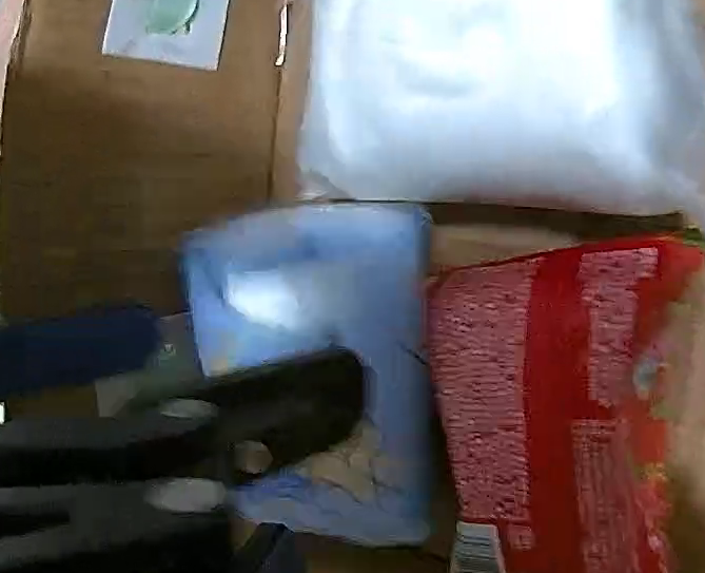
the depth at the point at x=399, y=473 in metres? 0.156 meters
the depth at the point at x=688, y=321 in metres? 0.120 meters
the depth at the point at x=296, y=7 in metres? 0.199 meters
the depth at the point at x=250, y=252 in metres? 0.167 meters
